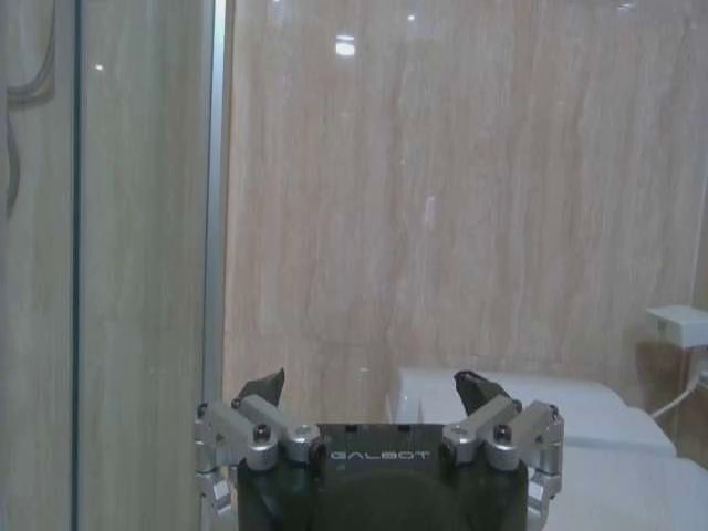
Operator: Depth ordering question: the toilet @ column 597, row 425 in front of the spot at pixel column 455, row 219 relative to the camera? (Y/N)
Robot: Y
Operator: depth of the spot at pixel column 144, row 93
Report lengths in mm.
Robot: About 710 mm
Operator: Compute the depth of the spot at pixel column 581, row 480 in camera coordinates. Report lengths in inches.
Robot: About 16.0 in
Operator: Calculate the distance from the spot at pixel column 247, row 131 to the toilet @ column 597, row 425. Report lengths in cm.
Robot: About 70.3 cm
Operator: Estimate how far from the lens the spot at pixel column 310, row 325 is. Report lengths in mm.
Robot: About 737 mm
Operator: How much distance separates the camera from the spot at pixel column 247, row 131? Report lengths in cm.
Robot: About 73.0 cm
